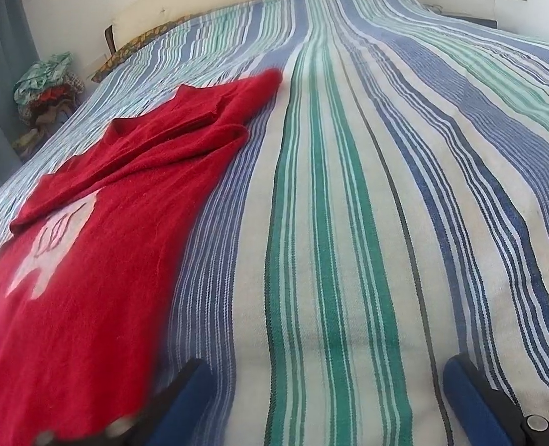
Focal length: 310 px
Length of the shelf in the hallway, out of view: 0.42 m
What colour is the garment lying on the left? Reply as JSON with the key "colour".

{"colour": "red"}

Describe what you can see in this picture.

A red garment with a pale design on it lies on a bed covered with a striped sheet, with a pile of fabric in the background and dark gripper tips at the bottom edge.

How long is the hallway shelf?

The hallway shelf is 0.42 m long.

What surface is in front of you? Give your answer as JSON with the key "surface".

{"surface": "bed with a striped cover"}

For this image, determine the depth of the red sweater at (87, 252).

About 18.4 centimetres.

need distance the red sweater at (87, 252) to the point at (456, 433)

It's about 22.6 centimetres.

